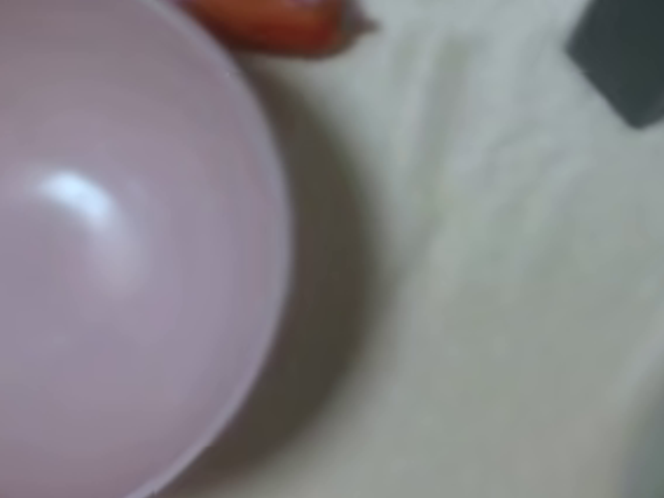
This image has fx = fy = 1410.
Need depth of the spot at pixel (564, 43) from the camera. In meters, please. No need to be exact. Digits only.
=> 0.42
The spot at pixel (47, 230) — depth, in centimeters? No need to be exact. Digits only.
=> 39
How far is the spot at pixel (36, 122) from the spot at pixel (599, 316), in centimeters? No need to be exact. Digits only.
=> 17
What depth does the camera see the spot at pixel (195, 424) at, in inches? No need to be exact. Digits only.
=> 13
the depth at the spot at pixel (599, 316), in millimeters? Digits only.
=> 405
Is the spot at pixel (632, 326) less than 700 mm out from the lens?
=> Yes.
